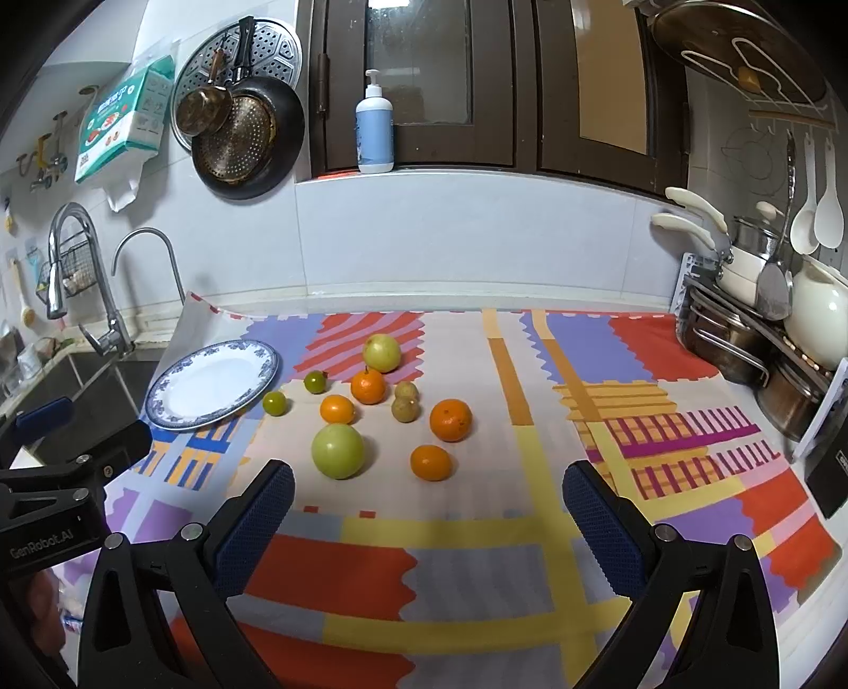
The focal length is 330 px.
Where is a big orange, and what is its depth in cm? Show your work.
Pixel: (451, 415)
Endpoints: (447, 441), (453, 399)
Apparent size = sqrt((453 - 447)**2 + (441 - 399)**2) = 42 px
Real size ~ 4.1 cm
Depth = focal length * real size / apparent size = 330 * 4.1 / 42 = 32.2 cm
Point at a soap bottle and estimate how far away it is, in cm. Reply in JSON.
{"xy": [375, 137], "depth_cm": 41.8}
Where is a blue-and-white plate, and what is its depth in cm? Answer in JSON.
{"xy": [210, 383], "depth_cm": 39.7}
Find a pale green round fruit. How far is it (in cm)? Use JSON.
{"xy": [337, 445], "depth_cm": 26.5}
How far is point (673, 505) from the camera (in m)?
0.226
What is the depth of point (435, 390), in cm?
39.2
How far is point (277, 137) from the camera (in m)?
0.371
